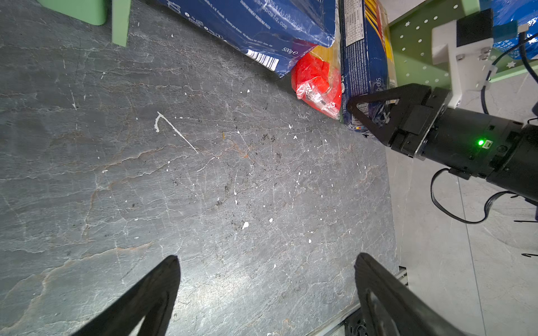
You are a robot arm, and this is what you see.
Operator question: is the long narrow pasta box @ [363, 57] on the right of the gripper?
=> yes
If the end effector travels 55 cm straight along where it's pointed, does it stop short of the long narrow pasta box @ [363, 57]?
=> no
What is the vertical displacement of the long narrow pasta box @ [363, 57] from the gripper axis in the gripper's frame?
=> Offset is 8.9 cm up.
